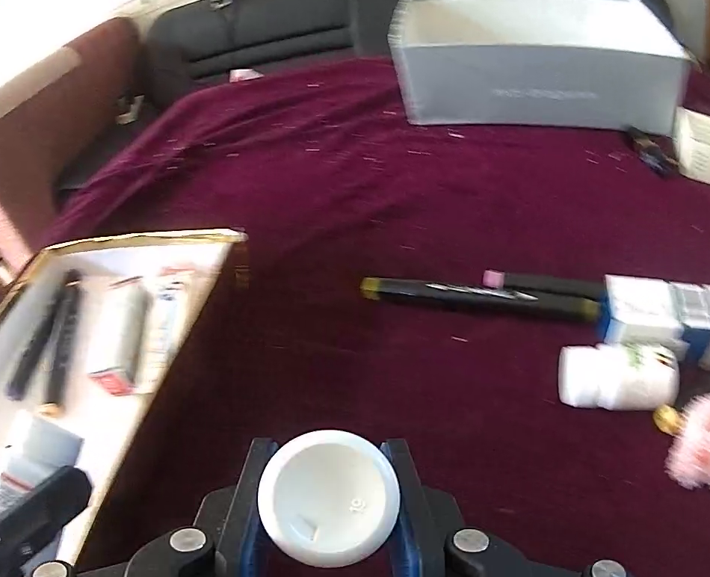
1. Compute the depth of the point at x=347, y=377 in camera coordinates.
26 cm.
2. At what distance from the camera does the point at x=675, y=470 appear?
17 cm.
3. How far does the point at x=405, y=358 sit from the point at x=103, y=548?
20 cm.
